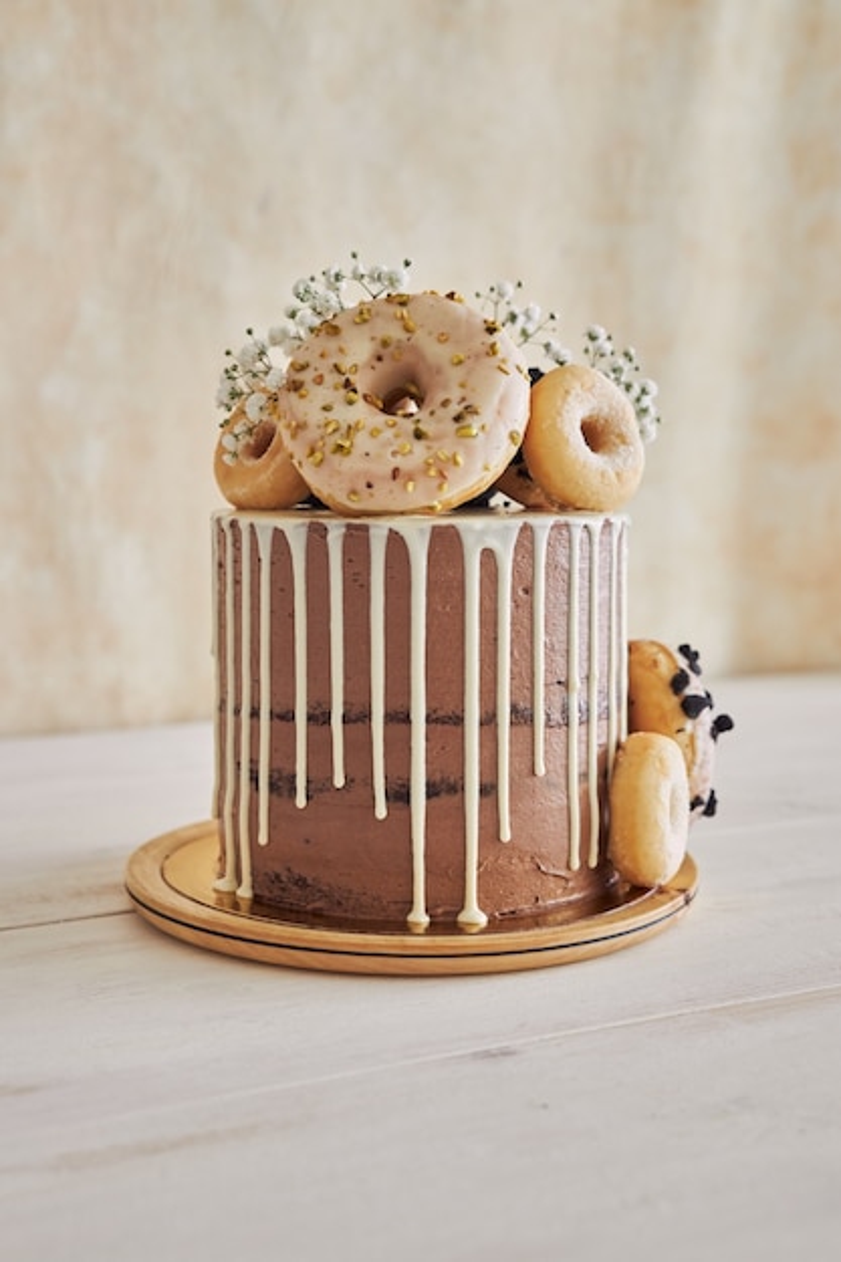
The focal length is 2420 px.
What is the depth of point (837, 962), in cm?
83.8
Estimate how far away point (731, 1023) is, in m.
0.78
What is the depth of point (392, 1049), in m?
0.76
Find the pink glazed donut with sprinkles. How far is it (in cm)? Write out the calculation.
Location: (404, 406)
Edges: (283, 438), (527, 371)
Apparent span = √((527 − 283)² + (438 − 371)²) = 253 px
True span ≈ 8.8 cm
Distance = focal length × true span ÷ apparent span = 2420 × 8.8 ÷ 253 = 84.2 cm
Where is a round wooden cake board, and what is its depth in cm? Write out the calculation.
Location: (386, 950)
Edges: (136, 906), (672, 922)
Apparent span = √((672 − 136)² + (922 − 906)²) = 536 px
True span ≈ 18.5 cm
Distance = focal length × true span ÷ apparent span = 2420 × 18.5 ÷ 536 = 83.5 cm
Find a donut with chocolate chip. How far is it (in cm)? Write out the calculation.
Location: (676, 710)
Edges: (644, 640), (714, 813)
Apparent span = √((714 − 644)² + (813 − 640)²) = 187 px
True span ≈ 7.1 cm
Distance = focal length × true span ÷ apparent span = 2420 × 7.1 ÷ 187 = 91.9 cm
